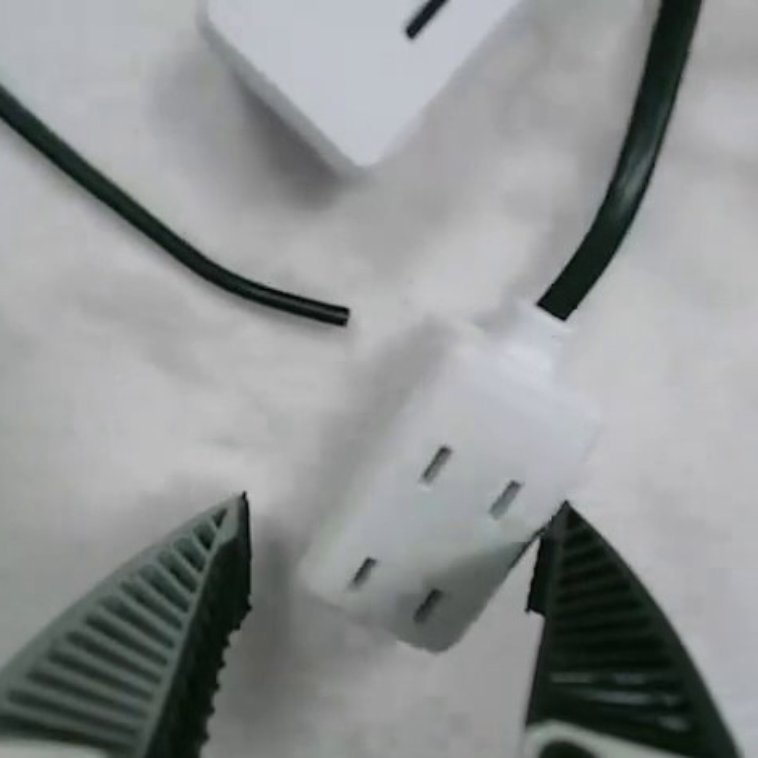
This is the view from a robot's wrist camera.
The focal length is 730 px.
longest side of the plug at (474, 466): 0.059 m
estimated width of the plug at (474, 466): 0.030 m
